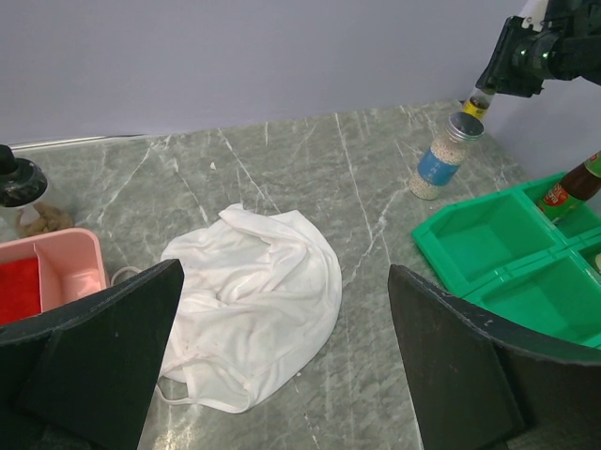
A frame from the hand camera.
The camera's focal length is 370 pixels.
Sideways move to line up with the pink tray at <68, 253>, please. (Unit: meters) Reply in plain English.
It's 0.270 m to the left.
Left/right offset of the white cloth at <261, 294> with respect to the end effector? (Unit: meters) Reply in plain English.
I'd say 0.044 m to the left.
